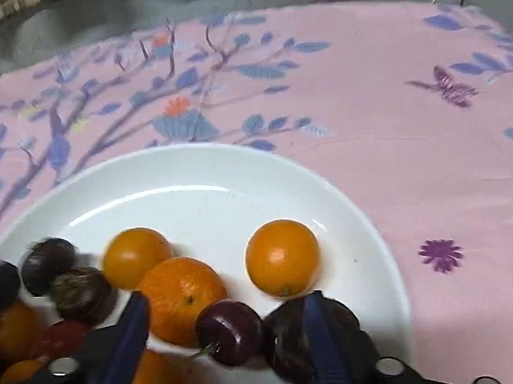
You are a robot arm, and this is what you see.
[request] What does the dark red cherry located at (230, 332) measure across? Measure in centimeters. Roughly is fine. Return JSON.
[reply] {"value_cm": 3}
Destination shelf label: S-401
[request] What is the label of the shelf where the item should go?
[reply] S-401
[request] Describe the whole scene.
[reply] A white dish holds several orange fruits and some dark red and purplish ones. It sits on a pink cloth printed with branches, blue leaves and flowers. Dark gripper fingers reach in from the bottom edge of the photo.
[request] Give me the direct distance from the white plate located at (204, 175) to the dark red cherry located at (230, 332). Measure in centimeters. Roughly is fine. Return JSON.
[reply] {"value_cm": 12}
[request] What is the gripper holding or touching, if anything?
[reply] Its fingers are down among the fruit, but it isn't clear that they have a grip on anything.
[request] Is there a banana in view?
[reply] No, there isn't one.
